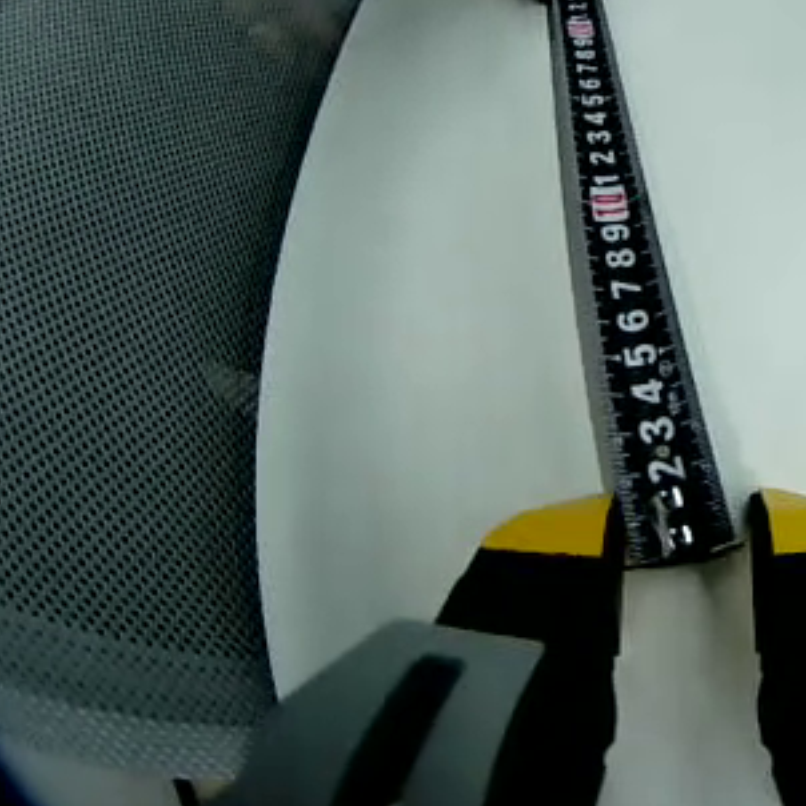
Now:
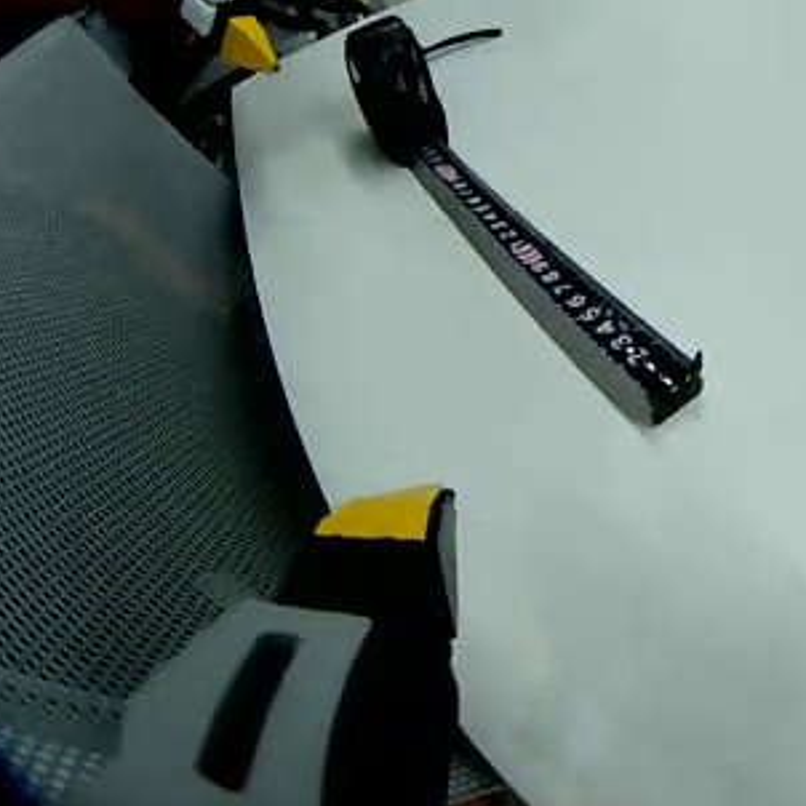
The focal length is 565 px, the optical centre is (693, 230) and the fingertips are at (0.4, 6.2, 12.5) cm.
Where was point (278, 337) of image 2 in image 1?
[299, 203]
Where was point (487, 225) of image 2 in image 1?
[581, 130]
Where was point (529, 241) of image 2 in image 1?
[623, 177]
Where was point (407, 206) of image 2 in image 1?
[522, 64]
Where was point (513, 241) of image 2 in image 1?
[602, 172]
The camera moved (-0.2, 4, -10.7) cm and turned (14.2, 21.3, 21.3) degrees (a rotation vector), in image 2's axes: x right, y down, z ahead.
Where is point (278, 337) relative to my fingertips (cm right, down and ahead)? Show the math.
Match in image 1: (299, 203)
Lens distortion: noticeable, but triangulation still works here
With the camera's turn undone = (299, 203) rotated by (-14.2, -21.3, -21.3) degrees = (-134, 650)
Parallax in x = -134 − 278 = -412 px
Pixels from centre = -134 − 693 = -827 px
Depth = (focal length × move right − pixels from centre × move ahead) ÷ parallax = (565 × (-0.2) − (-827) × (-10.7)) ÷ (-412) = (-113 − 8848.9) ÷ (-412) = -8961.9 ÷ (-412) = 21.8 cm
Right of the camera ≈ -20.2 cm
Down from the camera ≈ 5.2 cm
From the fingertips = (right, down, depth) − fingertips = (-20.2, 5.2, 21.8) − (0.4, 6.2, 12.5) = (-20.6, -1.0, 9.3) cm
Would closing now pinch that exact spot? no
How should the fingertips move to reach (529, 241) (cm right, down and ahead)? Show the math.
Match in image 1: (623, 177)
Lens distortion: small
With the camera's turn undone = (623, 177) rotated by (-14.2, -21.3, -21.3) degrees = (400, 395)
Parallax in y = 395 − 241 = 154 px
Pixels from centre = 395 − 230 = 165 px
Depth = (focal length × move down − pixels from centre × move ahead) ÷ parallax = (565 × 4 − 165 × (-10.7)) ÷ 154 = (2260 − (-1765.5)) ÷ 154 = 4025.5 ÷ 154 = 26.1 cm
Right of the camera ≈ -7.8 cm
Down from the camera ≈ 0.5 cm
From the fingertips = (right, down, depth) − fingertips = (-7.8, 0.5, 26.1) − (0.4, 6.2, 12.5) = (-8.2, -5.7, 13.6) cm
Would closing now pinch that exact spot? no
